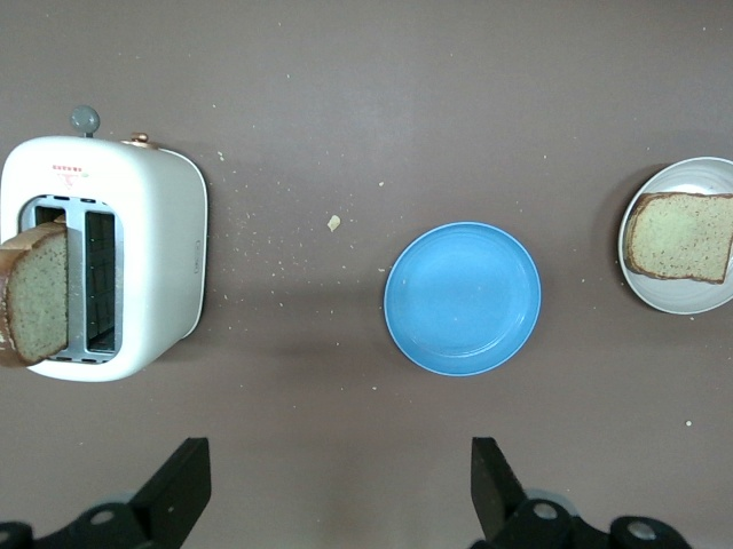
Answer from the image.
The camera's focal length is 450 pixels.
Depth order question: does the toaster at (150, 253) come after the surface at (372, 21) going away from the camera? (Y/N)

N.

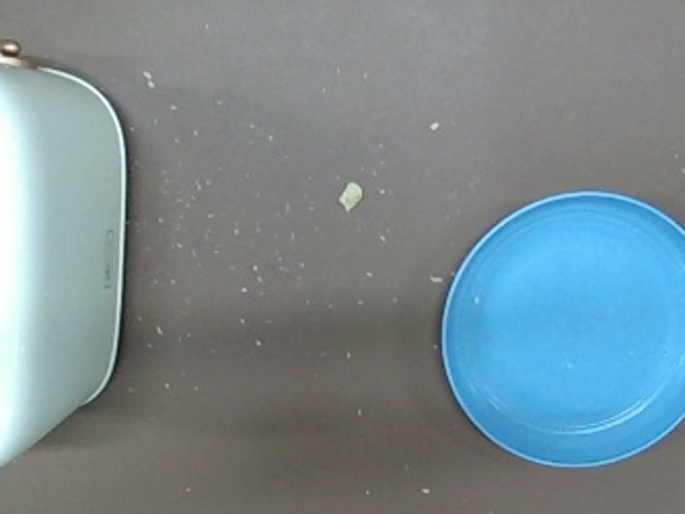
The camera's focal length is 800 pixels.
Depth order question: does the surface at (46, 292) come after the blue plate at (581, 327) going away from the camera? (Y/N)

N.

